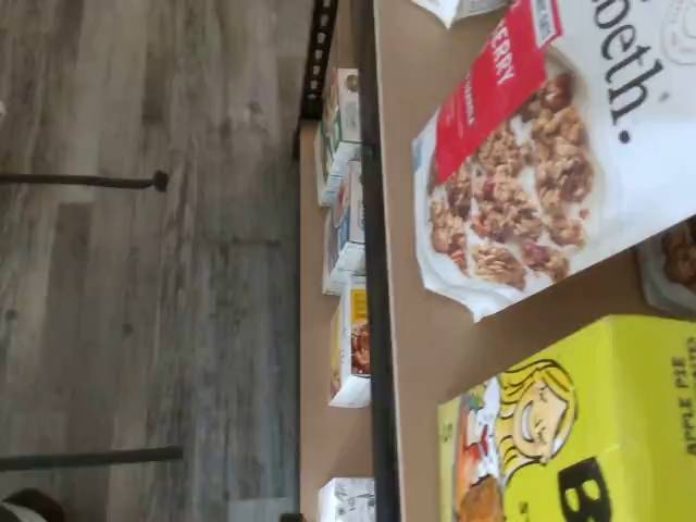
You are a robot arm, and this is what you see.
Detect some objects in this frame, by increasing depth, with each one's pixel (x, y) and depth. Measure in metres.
- yellow snack box: [597, 425]; 0.194 m
- white granola bag: [568, 144]; 0.249 m
- white box: [349, 336]; 0.817 m
- white box: [344, 227]; 0.903 m
- white box: [338, 141]; 0.922 m

